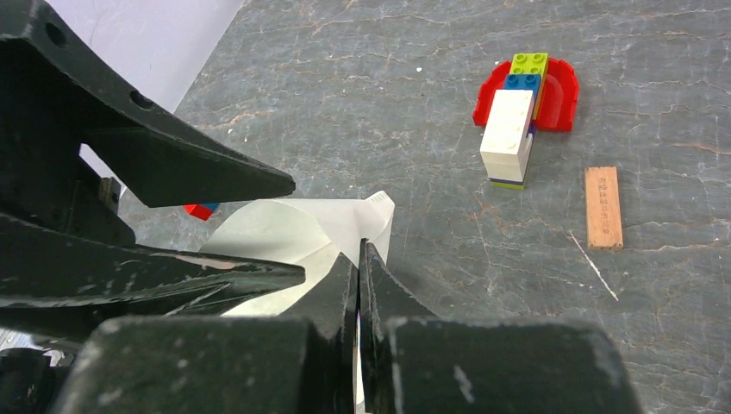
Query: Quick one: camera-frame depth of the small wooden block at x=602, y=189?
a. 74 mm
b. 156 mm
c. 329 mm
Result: c
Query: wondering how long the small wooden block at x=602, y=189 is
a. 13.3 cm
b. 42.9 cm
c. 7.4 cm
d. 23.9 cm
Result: c
